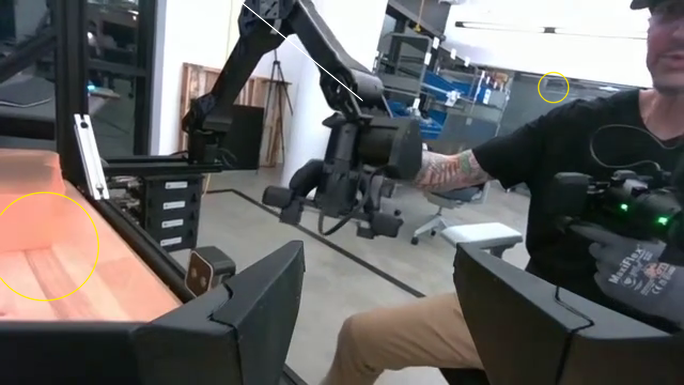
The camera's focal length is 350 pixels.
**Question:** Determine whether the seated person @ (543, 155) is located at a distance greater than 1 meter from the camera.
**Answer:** Nope

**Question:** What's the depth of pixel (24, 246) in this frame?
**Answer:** Around 0.38 meters

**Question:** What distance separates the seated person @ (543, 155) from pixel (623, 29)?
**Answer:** Around 4.63 meters

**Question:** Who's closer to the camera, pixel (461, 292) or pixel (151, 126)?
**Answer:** Pixel (461, 292)

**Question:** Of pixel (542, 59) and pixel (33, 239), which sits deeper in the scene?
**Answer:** Pixel (542, 59)

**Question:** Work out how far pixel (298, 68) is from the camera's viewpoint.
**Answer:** Around 3.69 meters

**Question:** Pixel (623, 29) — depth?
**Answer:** Around 3.88 meters

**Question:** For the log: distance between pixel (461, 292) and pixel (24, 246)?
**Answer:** Around 0.48 meters

